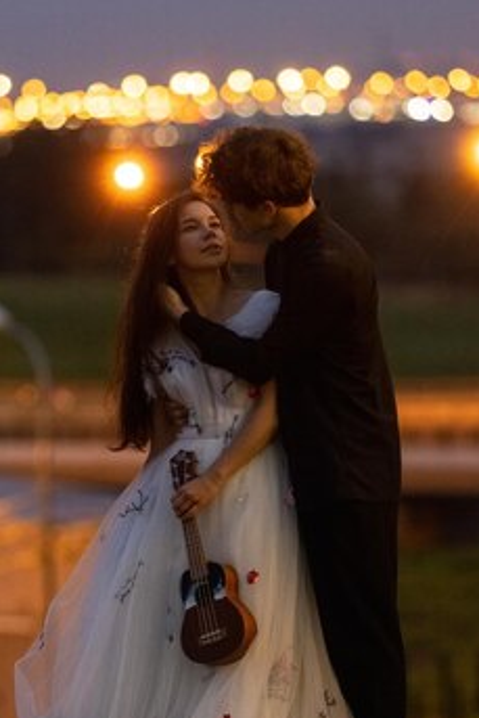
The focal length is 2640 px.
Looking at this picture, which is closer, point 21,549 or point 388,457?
point 388,457

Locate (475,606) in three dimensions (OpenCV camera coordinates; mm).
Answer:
(3287, 3434, 36813)

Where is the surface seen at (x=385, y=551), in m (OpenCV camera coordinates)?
(0.37, 0.49, 6.73)

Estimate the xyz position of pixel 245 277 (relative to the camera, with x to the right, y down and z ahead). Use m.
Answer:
(0.02, -0.22, 7.28)

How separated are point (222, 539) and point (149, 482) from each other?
31 centimetres

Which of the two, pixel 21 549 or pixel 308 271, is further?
pixel 21 549

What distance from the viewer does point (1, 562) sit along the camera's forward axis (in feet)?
107

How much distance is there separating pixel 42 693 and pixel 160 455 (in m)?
0.74

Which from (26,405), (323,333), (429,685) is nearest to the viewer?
(323,333)

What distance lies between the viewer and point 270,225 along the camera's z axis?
6.78m

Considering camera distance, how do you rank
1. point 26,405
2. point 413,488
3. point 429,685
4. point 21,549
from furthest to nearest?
point 26,405, point 413,488, point 21,549, point 429,685

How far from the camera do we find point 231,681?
6.73 meters

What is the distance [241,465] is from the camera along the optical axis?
683cm

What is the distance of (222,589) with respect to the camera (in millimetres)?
6793

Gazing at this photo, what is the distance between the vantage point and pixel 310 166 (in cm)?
672

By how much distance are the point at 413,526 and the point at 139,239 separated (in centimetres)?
4669

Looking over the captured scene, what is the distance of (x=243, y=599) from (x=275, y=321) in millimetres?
723

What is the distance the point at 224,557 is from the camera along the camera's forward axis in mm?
6859

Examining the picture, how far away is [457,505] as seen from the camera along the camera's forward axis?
179ft

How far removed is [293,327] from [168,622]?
0.87 meters

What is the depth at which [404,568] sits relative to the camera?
42.9m

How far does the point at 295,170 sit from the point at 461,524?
157ft

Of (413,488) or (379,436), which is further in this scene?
(413,488)
